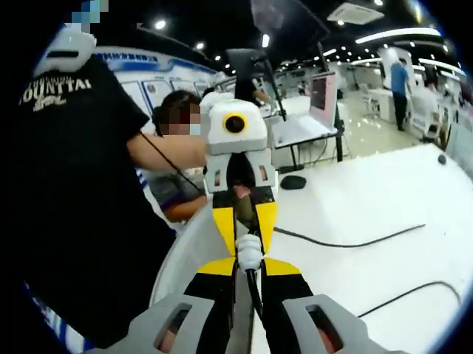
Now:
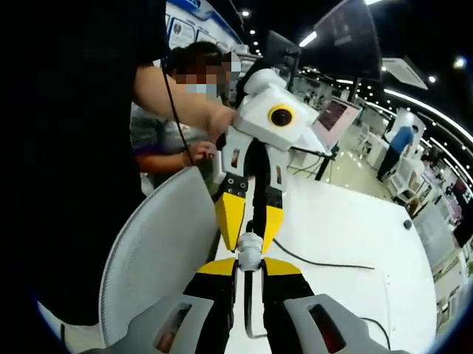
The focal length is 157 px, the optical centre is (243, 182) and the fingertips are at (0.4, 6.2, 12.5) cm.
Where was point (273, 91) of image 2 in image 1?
[217, 108]
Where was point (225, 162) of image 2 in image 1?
[209, 185]
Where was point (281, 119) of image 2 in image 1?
[235, 125]
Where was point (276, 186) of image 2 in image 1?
[262, 184]
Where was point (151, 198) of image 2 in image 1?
[181, 237]
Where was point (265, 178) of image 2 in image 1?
[251, 181]
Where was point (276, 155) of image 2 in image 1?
[256, 156]
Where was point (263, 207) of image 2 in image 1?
[255, 208]
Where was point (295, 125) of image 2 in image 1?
[251, 123]
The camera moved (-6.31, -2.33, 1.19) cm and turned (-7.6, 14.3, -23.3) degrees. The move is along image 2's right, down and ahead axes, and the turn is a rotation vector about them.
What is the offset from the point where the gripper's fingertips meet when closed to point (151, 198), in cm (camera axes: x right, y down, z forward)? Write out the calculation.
Match in image 1: (181, 237)
Lens distortion: noticeable, but triangulation still works here
With the camera's turn undone = (181, 237) rotated by (7.6, -14.3, 23.3) degrees = (117, 181)
Shift in x = 117 - 151 = -34 px
Pixels from centre = 117 - 243 = -126 px
Depth = (focal length × move right - pixels from centre × move ahead) / shift = (157 × (-6.31) - (-126) × 1.19) / (-34) = (-990.67 - (-149.94)) / (-34) = -840.73 / (-34) = 24.7 cm
Right of the camera ≈ -16.5 cm
Down from the camera ≈ 2.7 cm
Offset = (right, down, depth) - fingertips = (-16.5, 2.7, 24.7) - (0.4, 6.2, 12.5) = (-16.9, -3.5, 12.2) cm
Between the fingers? no
